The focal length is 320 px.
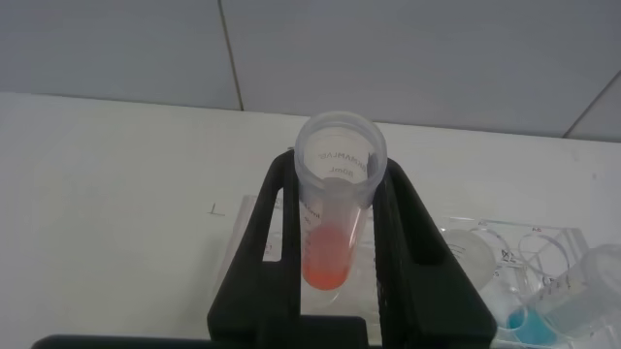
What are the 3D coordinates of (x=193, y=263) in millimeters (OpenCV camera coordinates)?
(-103, 77, 283)

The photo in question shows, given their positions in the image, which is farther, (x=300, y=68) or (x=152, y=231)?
(x=300, y=68)

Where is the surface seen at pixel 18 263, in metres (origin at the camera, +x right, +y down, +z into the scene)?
(-0.265, 0.078, 0.285)

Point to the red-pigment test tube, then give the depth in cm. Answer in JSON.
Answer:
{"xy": [335, 218], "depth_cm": 11.6}

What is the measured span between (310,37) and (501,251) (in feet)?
0.918

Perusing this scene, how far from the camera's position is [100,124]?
40.5 centimetres

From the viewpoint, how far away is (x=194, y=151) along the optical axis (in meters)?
0.372

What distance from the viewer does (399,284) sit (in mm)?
78

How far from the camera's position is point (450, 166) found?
351 millimetres

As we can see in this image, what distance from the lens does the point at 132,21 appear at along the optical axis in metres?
0.345

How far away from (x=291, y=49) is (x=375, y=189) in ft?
0.912

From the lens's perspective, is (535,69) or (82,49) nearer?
(535,69)

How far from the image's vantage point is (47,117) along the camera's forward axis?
0.417 metres

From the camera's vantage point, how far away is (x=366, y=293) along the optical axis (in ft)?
0.831

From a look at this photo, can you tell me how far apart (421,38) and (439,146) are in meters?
0.124

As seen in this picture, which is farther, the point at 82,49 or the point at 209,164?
the point at 82,49

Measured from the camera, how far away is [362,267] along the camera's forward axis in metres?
0.265

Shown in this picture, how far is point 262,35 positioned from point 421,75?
0.178m
